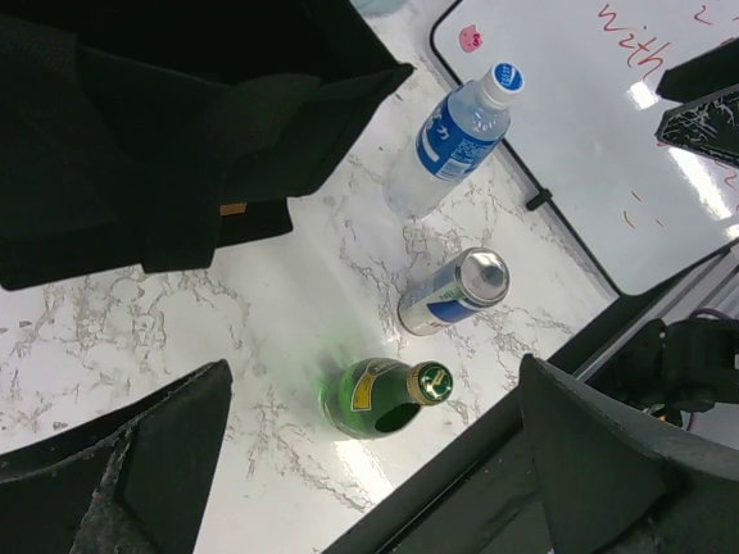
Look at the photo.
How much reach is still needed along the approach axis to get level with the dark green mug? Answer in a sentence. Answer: I'd need a view that shows the dark green mug, and this one doesn't.
